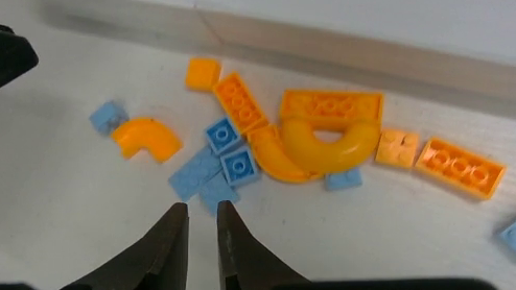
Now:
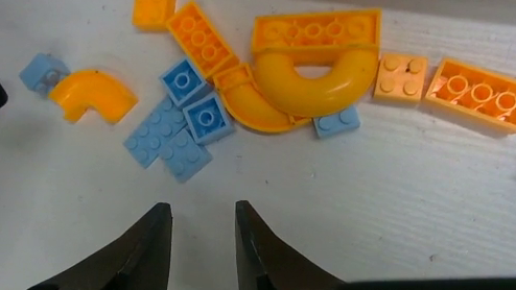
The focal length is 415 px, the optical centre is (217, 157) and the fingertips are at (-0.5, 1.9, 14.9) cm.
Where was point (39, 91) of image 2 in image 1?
[103, 131]
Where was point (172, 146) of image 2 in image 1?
[209, 186]
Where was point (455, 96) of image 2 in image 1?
[439, 167]
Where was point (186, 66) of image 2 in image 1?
[225, 122]
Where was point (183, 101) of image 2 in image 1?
[221, 151]
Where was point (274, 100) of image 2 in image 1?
[294, 157]
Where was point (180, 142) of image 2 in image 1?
[215, 184]
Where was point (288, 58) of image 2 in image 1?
[308, 125]
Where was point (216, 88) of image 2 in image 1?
[249, 142]
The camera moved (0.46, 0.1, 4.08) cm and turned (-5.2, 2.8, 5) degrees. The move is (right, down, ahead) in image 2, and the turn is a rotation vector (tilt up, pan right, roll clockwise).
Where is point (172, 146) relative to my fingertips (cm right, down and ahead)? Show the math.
In image 1: (209, 186)
Lens distortion: small
With the camera's turn undone = (209, 186) rotated by (5.2, -2.8, -5) degrees = (190, 150)
Disparity in x = 190 − 172 = 18 px
Pixels from centre = 190 − 217 = -27 px
Depth = (focal length × move right − pixels from centre × move ahead) / disparity = (415 × 0.46 − (-27) × 4.08) / 18 = (190.9 − (-110.16)) / 18 = 301.06 / 18 = 16.7 cm
Right of the camera = (x − centre x) × depth / focal length = (172 − 217) × 16.7 / 415 = -1.8 cm
Down from the camera = (y − centre y) × depth / focal length = (146 − 157) × 16.7 / 415 = -0.4 cm
From the fingertips = (right, down, depth) − fingertips = (-1.8, -0.4, 16.7) − (-0.5, 1.9, 14.9) = (-1.3, -2.3, 1.8) cm
If I closed now, would that point be between the fingertips? no
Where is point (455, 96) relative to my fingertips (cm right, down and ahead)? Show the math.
In image 1: (439, 167)
Lens distortion: small
With the camera's turn undone = (439, 167) rotated by (5.2, -2.8, -5) degrees = (413, 111)
Disparity in x = 413 − 455 = -42 px
Pixels from centre = 413 − 217 = 196 px
Depth = (focal length × move right − pixels from centre × move ahead) / disparity = (415 × 0.46 − 196 × 4.08) / (-42) = (190.9 − 799.68) / (-42) = -608.78 / (-42) = 14.5 cm
Right of the camera ≈ 8.5 cm
Down from the camera ≈ -2.2 cm
From the fingertips = (right, down, depth) − fingertips = (8.5, -2.2, 14.5) − (-0.5, 1.9, 14.9) = (9.0, -4.1, -0.4) cm
If I closed now, would that point be between the fingertips? no
